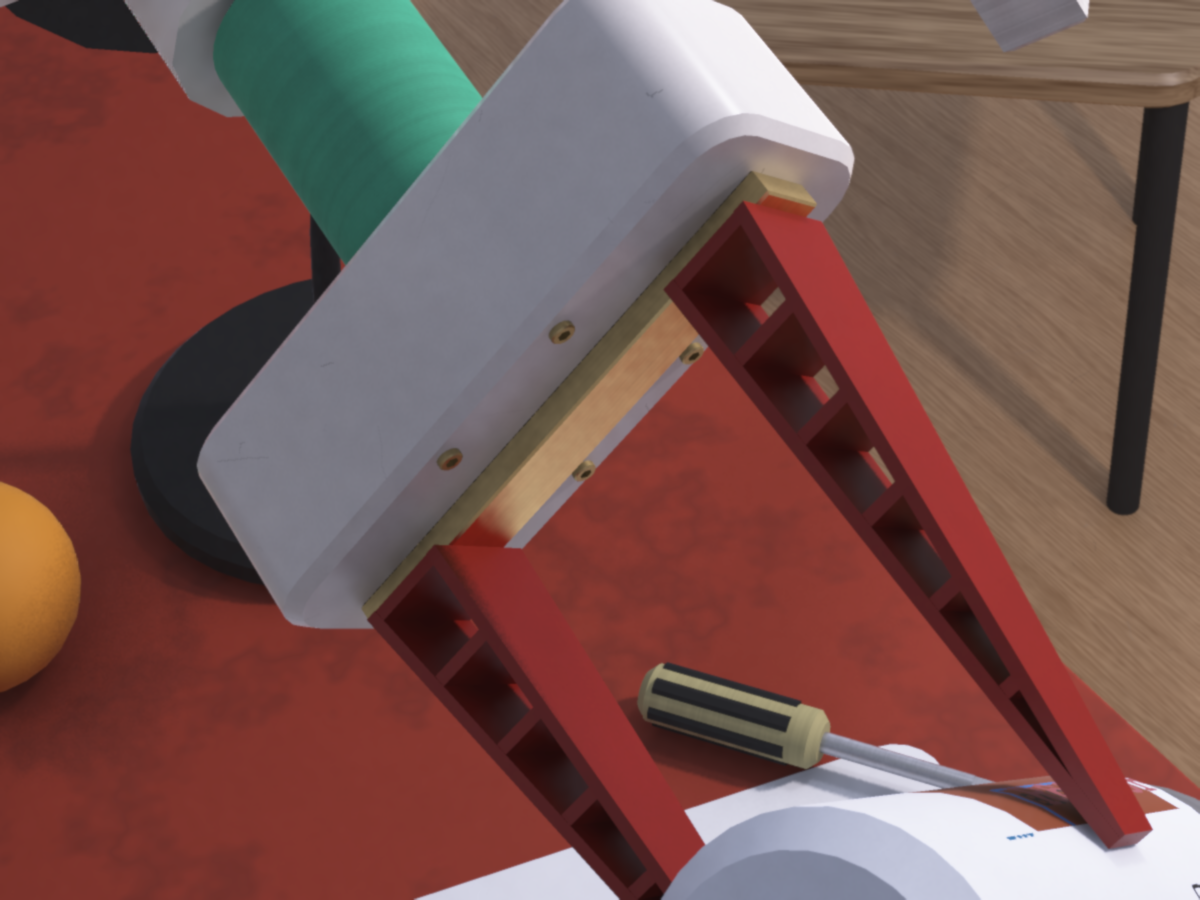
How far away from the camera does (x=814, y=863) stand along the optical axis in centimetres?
34.5

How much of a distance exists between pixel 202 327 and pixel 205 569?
11.3 cm

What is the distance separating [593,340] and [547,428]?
19 millimetres

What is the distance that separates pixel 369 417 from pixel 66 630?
1.234ft

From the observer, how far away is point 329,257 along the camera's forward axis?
80.8cm

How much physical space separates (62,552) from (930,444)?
44.2 cm

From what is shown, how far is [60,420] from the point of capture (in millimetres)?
897

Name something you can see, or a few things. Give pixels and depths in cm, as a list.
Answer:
- screwdriver (768, 725): 74.6 cm

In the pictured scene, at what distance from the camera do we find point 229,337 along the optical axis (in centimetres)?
89.6

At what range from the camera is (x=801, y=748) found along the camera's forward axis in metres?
0.743

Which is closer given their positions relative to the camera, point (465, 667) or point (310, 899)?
point (465, 667)

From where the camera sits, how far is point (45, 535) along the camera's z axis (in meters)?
0.780

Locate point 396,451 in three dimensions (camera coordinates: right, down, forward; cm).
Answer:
(-3.8, 0.0, 44.0)

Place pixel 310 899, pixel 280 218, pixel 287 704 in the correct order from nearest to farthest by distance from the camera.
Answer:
pixel 310 899, pixel 287 704, pixel 280 218

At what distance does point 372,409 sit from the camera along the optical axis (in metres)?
0.444

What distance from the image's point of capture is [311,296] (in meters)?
0.909

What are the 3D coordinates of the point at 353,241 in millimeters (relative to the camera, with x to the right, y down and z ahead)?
(-48, -41, 462)

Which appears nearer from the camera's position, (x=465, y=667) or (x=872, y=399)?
(x=872, y=399)
